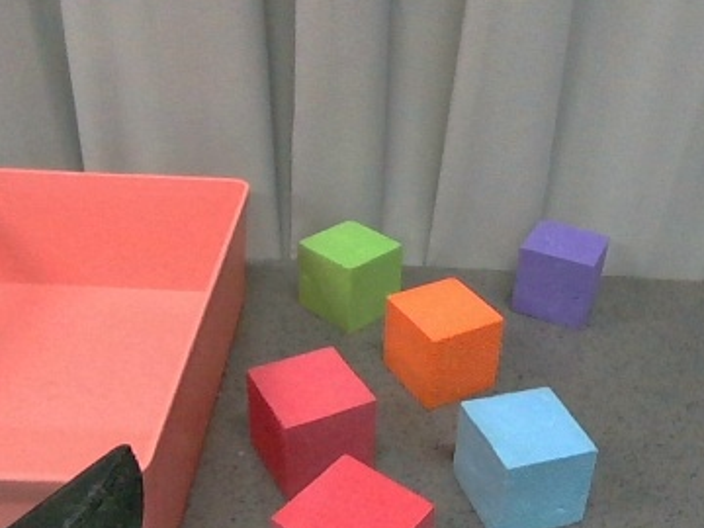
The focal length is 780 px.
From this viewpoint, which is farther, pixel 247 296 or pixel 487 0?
pixel 247 296

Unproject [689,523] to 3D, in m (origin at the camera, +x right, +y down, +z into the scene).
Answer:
(0.204, 0.157, 0.450)

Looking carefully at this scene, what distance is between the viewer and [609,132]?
2.173ft

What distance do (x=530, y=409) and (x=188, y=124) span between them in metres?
0.39

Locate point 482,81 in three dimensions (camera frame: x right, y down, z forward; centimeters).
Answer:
(10.4, -14.5, 63.3)

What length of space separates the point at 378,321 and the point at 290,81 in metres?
0.21

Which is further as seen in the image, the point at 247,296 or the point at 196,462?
the point at 247,296

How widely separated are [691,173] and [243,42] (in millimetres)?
391

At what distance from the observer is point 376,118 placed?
65.9cm

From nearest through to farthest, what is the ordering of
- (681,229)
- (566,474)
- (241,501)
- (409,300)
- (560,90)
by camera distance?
(566,474)
(241,501)
(409,300)
(560,90)
(681,229)

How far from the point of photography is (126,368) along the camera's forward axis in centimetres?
57.4

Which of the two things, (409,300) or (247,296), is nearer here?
(409,300)

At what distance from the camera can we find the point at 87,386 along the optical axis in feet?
1.82

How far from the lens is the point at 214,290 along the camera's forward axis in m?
0.50

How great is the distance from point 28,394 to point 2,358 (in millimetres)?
52

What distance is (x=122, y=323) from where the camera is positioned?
62.5 cm

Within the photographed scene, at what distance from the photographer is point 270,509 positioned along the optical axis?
45.5 cm

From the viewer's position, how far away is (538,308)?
0.64 meters

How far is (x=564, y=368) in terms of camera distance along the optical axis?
1.933ft

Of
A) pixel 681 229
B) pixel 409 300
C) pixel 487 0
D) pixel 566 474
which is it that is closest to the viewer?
pixel 566 474

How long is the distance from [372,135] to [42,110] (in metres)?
0.28

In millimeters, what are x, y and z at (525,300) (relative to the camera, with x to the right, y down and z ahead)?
(145, 31, 646)

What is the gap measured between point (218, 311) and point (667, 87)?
1.322 ft
